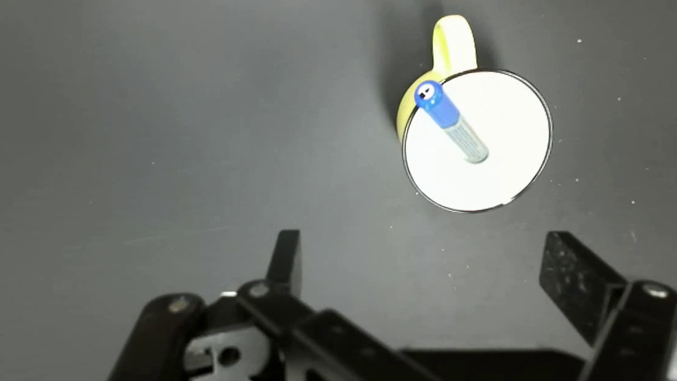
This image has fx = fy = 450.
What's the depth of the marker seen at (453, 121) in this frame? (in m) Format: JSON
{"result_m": 0.279}

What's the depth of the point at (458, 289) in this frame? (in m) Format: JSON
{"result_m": 0.431}

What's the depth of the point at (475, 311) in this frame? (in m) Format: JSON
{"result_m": 0.439}

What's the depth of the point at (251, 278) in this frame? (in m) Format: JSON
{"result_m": 0.429}

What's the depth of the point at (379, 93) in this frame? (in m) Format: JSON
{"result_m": 0.369}

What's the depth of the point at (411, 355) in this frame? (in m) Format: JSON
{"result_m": 0.094}

